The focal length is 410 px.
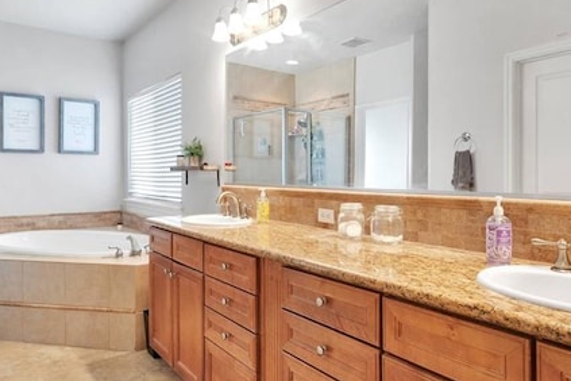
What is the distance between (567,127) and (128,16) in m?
3.50

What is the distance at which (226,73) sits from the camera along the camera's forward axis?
2695 mm

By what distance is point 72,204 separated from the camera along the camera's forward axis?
13.1ft

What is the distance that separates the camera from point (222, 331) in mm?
1699

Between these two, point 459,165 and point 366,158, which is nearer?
point 459,165

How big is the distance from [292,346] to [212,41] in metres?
2.22

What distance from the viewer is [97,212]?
13.6 ft

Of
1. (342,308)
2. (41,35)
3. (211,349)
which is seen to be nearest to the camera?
(342,308)

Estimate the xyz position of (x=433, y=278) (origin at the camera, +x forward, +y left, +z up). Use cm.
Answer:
(107, -38, -23)

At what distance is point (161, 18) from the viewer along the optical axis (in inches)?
137

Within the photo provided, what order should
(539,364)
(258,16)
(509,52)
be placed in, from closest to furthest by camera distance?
(539,364) → (509,52) → (258,16)

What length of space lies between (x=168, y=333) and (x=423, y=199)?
1.48 meters

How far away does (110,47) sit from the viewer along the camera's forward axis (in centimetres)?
418

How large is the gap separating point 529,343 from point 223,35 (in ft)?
7.61

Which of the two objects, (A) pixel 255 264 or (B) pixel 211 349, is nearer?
(A) pixel 255 264

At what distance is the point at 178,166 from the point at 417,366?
2372 mm

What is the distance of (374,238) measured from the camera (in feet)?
5.54

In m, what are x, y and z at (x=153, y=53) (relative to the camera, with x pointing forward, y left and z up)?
(3.63, 1.22, 1.25)

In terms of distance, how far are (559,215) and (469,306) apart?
0.59m

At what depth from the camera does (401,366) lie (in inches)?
39.9

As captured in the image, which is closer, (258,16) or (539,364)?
(539,364)

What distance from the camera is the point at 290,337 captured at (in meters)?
1.35

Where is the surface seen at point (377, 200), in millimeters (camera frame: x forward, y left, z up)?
(1808, -395, -44)
